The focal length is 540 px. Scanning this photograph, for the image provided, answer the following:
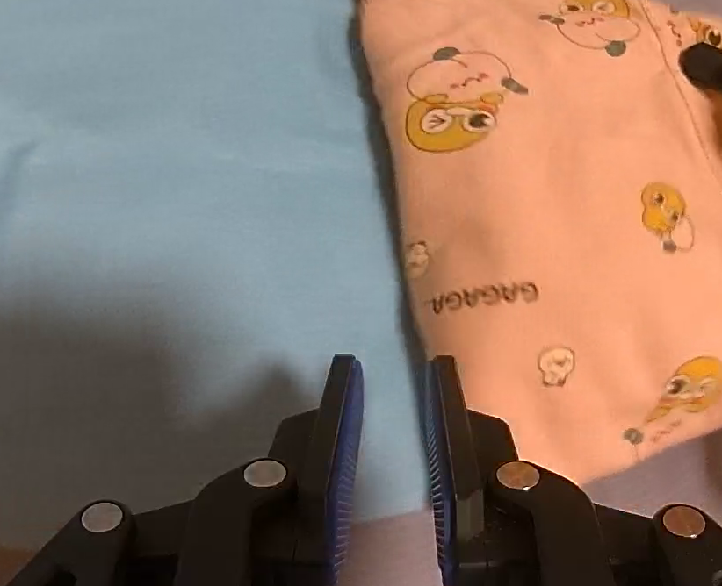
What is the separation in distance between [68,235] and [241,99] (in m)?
0.082

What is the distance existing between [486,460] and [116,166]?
140mm

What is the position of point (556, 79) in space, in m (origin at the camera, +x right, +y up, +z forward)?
(0.075, 0.081, 0.186)

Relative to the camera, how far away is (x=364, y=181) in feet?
0.647

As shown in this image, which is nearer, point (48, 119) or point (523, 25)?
point (48, 119)

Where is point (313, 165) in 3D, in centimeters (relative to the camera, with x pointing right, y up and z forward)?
(-1.8, 4.6, 19.0)

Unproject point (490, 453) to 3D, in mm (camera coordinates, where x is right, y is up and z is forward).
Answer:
(22, -28, 89)

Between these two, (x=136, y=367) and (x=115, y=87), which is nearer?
(x=136, y=367)

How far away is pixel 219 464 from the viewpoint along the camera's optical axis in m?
0.141

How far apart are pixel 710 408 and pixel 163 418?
0.615 ft

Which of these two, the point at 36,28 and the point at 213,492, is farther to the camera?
the point at 36,28

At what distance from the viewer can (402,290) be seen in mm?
187

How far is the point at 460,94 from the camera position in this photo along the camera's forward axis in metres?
0.184

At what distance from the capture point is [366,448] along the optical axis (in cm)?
15.9

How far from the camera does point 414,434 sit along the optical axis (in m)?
0.167

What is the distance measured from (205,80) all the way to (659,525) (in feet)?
0.631

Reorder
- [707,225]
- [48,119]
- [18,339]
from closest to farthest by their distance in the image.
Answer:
[18,339]
[48,119]
[707,225]

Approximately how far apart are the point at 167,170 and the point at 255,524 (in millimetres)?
128

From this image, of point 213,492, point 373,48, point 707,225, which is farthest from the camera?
point 373,48

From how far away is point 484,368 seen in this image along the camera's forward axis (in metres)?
0.157

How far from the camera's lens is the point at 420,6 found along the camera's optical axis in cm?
20.5

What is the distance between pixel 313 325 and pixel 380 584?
0.083 meters

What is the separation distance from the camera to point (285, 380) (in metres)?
0.157
